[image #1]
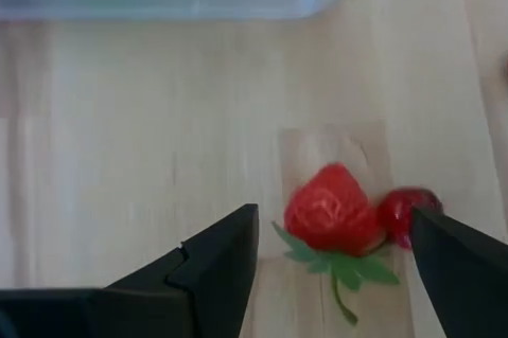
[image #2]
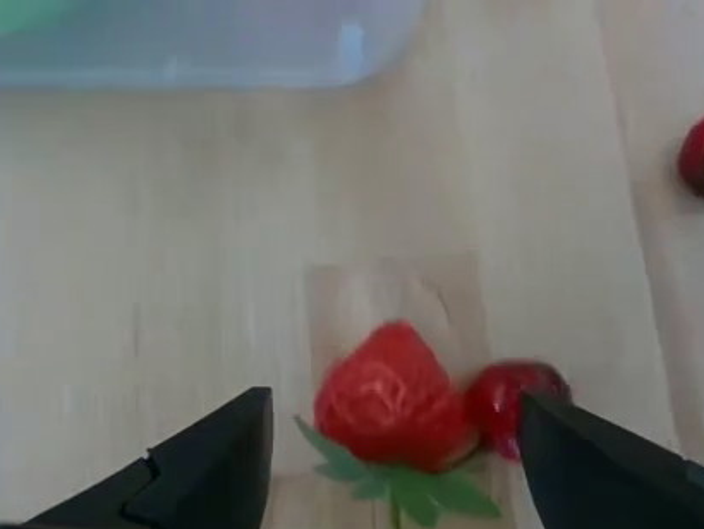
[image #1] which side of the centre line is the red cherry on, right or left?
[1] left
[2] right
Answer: 2
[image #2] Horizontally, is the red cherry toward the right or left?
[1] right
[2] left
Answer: 1
